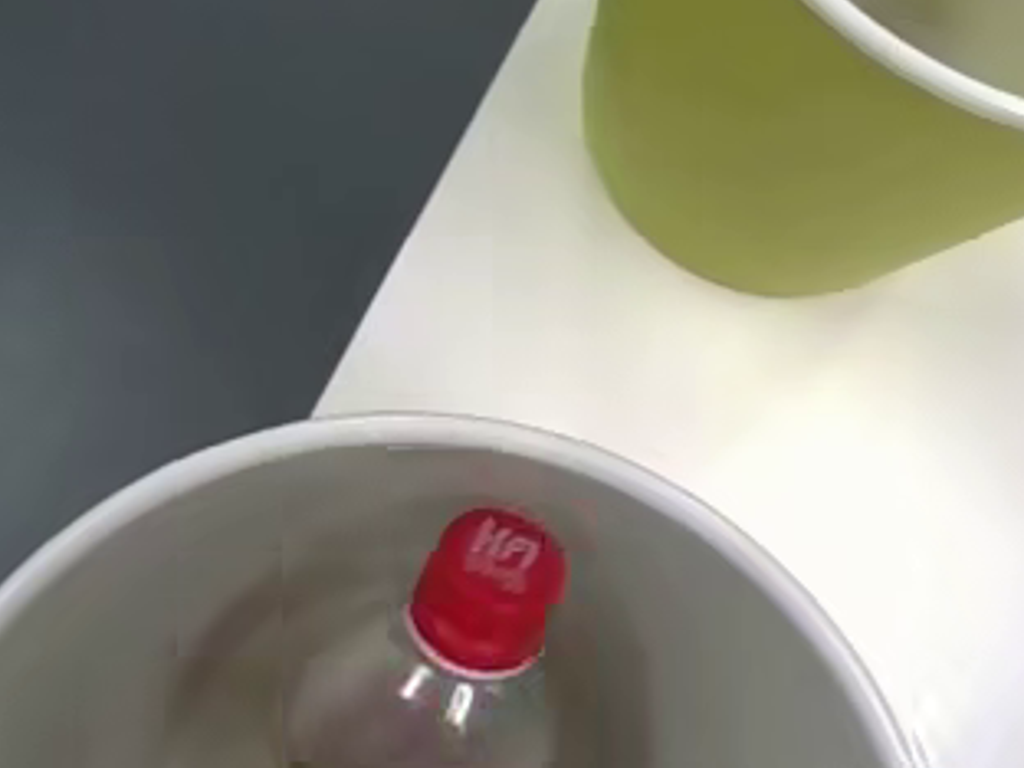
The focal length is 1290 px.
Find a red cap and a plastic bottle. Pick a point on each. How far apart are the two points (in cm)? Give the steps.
Red cap: pixel (487, 589), depth ≈ 29.9 cm
Plastic bottle: pixel (408, 763), depth ≈ 32.1 cm
Difference across the image ≈ 4.9 cm
Depth difference = 32.1 - 29.9 = 2.2 cm
Straight-line distance = sqrt(difference across the image^2 + depth difference^2) = sqrt(4.9^2 + 2.2^2) = 5.4 cm
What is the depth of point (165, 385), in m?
0.48
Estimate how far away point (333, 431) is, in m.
0.25
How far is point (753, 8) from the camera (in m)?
0.29
